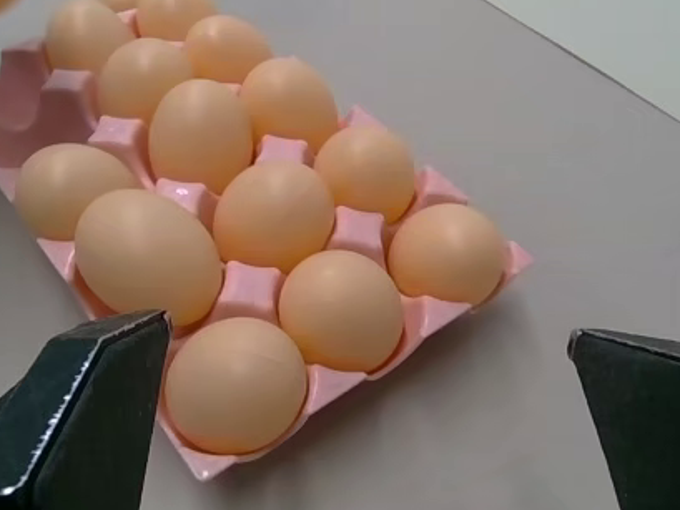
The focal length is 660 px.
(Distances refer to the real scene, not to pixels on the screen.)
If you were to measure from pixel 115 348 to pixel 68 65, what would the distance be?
0.25m

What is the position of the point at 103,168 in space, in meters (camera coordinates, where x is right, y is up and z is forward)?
(-0.081, 0.030, 0.227)

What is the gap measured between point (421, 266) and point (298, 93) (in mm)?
90

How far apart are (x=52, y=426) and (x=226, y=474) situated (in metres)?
0.15

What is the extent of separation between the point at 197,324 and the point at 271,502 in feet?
0.20

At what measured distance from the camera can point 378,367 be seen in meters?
0.21

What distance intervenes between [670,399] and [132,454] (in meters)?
0.07

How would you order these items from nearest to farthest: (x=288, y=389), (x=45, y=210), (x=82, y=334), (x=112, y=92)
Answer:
(x=82, y=334), (x=288, y=389), (x=45, y=210), (x=112, y=92)

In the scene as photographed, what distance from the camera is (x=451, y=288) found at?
0.22m

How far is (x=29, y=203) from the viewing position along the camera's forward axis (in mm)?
221

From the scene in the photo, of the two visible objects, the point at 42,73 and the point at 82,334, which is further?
the point at 42,73

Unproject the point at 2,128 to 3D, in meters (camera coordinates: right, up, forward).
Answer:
(-0.138, 0.052, 0.269)

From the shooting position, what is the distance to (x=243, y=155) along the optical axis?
253 millimetres

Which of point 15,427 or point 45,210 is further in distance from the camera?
point 45,210

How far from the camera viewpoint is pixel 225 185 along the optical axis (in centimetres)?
25.0

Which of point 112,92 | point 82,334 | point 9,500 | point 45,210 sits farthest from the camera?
point 112,92

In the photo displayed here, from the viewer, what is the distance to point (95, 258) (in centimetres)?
20.1

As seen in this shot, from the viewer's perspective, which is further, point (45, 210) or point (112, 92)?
point (112, 92)

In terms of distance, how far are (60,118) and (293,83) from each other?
3.92 inches

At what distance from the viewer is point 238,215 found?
0.22 metres

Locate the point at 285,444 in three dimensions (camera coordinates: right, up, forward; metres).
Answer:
(-0.018, -0.061, 0.207)

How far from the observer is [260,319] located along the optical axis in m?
0.20

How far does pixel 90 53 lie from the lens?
0.29 m
